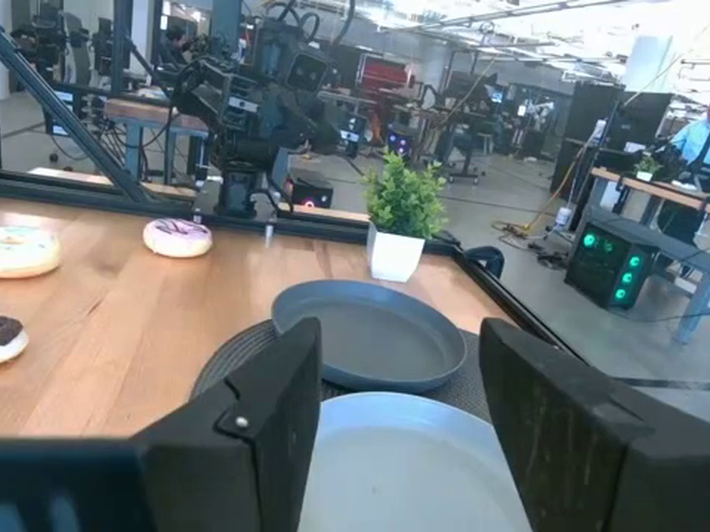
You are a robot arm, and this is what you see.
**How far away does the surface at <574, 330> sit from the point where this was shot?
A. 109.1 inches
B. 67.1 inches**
A

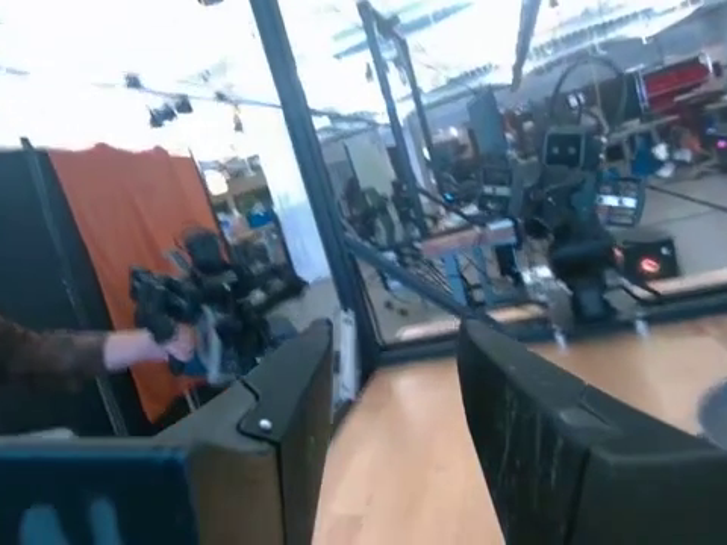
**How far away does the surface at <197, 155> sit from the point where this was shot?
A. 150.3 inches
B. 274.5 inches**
A

